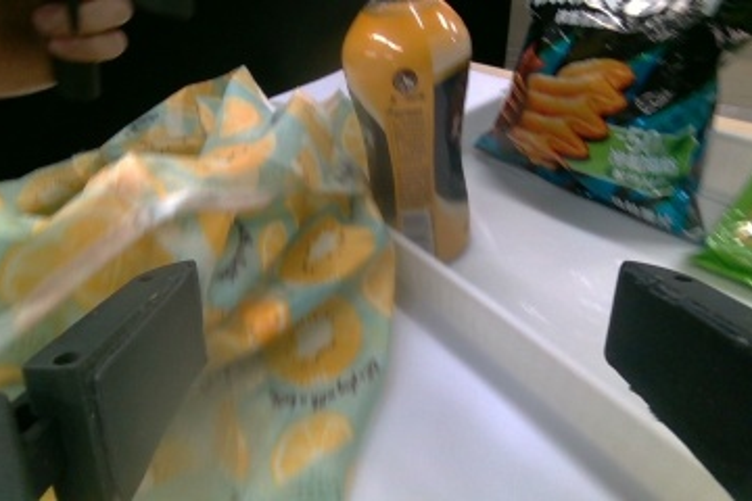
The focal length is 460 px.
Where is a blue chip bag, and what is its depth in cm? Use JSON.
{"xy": [608, 109], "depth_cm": 23.7}
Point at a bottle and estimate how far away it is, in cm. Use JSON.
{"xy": [408, 40], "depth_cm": 18.9}
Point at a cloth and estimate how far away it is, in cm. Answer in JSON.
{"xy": [224, 184], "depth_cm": 15.1}
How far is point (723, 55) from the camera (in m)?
0.214
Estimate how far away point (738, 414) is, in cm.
6.5
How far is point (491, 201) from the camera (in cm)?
31.1
